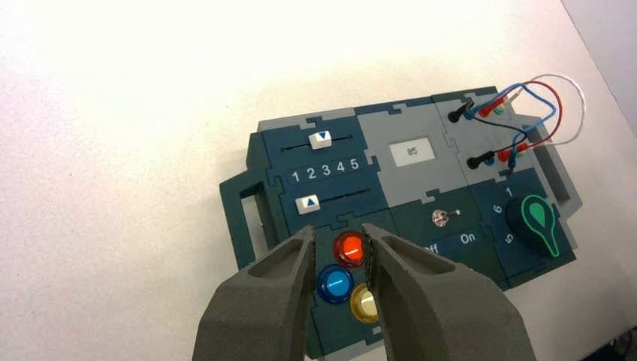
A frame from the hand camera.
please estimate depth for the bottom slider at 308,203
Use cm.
29.3 cm.
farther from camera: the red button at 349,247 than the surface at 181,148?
No.
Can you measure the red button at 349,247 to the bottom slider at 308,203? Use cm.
5.3 cm.
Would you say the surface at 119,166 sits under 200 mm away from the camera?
No.
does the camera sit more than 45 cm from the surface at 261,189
No.
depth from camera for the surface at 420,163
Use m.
0.343 m.
